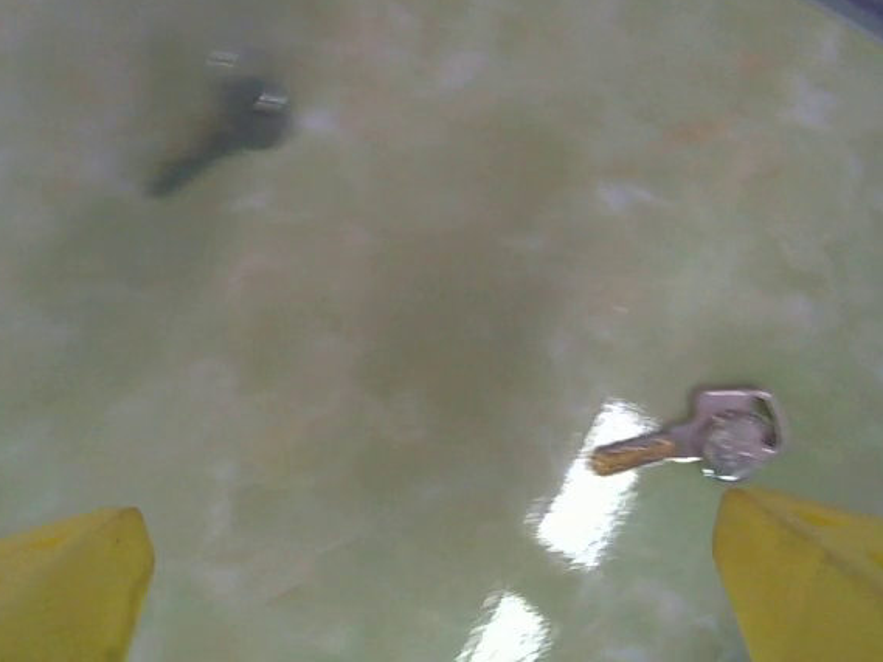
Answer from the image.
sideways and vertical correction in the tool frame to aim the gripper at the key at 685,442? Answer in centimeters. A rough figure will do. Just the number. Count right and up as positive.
7, -4
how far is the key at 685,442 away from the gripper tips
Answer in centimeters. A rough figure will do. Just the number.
10
